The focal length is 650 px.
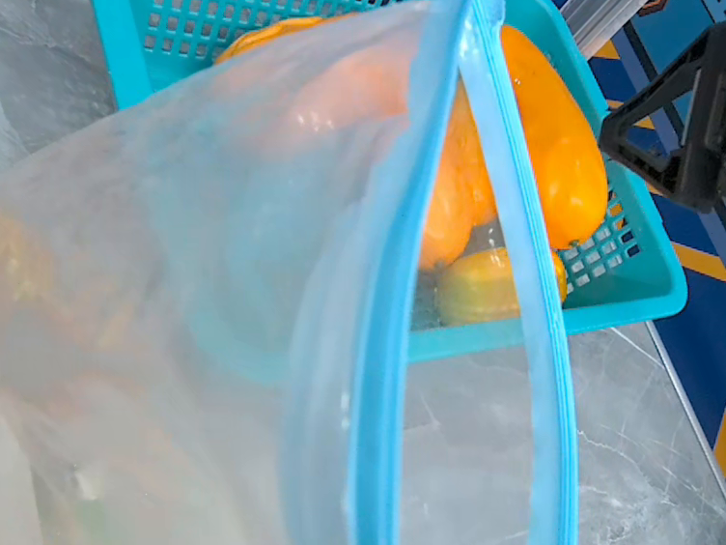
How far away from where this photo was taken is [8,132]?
357 mm

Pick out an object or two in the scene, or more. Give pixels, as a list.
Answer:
- bag (142,368)
- blue zipper (370,368)

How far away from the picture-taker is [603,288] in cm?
46.6

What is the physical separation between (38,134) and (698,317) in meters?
0.581

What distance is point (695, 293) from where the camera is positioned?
2.063 feet

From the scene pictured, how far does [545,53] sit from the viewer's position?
0.515 meters

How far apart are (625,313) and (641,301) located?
0.024m

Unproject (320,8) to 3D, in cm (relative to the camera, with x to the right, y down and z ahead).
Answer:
(-2.6, -15.8, 44.1)

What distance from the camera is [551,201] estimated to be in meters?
0.433

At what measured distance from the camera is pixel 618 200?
0.471 m

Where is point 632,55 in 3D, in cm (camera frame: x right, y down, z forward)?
(28.0, -20.7, 67.7)

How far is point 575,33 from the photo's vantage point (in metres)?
0.707

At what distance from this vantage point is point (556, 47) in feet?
1.667
